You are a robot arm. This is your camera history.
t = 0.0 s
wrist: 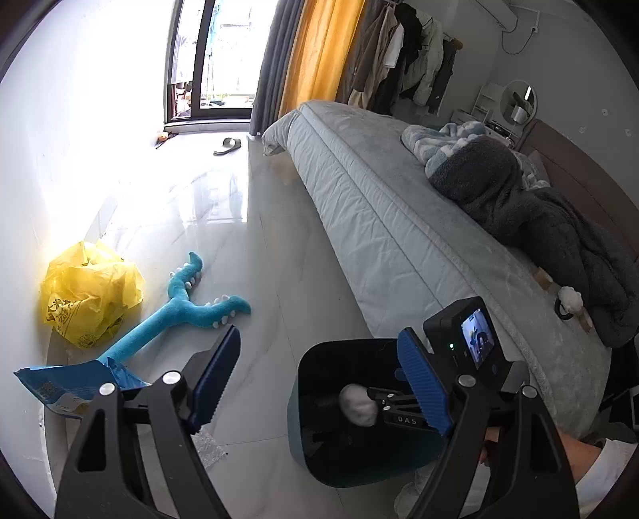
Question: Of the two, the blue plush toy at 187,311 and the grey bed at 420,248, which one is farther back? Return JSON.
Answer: {"result": "blue plush toy"}

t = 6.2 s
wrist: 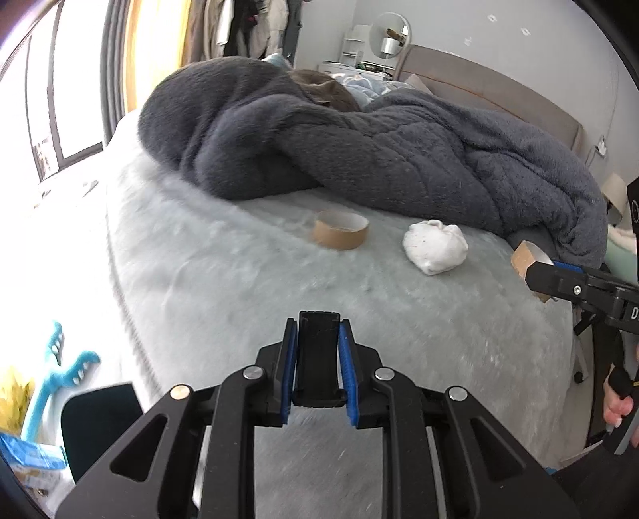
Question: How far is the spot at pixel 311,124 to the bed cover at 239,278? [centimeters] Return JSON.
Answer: {"result_cm": 17.5}

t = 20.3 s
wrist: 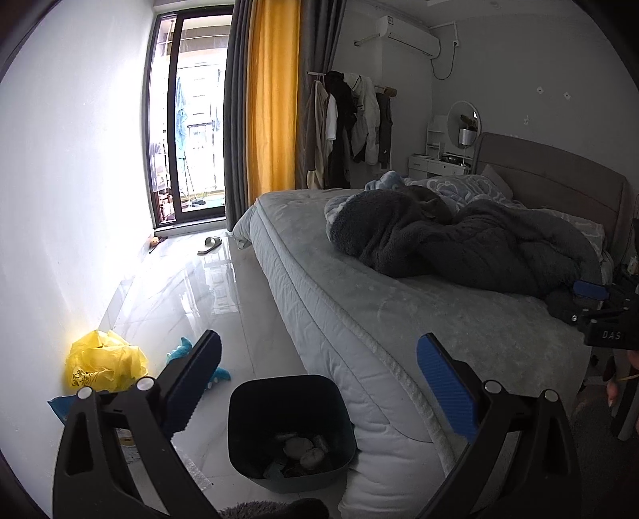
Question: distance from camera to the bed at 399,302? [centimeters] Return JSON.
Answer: {"result_cm": 43.0}

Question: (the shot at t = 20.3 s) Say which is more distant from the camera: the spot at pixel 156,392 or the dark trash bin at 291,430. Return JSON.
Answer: {"result": "dark trash bin at 291,430"}

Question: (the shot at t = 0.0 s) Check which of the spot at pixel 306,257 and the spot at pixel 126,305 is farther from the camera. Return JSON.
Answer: {"result": "spot at pixel 306,257"}

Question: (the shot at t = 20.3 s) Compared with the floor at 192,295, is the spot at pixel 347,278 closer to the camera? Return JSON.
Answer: {"result": true}

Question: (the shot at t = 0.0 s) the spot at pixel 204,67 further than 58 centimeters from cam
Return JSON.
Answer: {"result": true}

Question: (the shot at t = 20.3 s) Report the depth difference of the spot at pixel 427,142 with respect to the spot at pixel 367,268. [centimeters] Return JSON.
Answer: {"result_cm": 185.6}

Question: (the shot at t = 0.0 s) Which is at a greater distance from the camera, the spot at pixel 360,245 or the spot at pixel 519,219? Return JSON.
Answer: {"result": "spot at pixel 360,245"}

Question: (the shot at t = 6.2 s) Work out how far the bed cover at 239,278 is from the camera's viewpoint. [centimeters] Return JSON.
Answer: {"result_cm": 18.1}

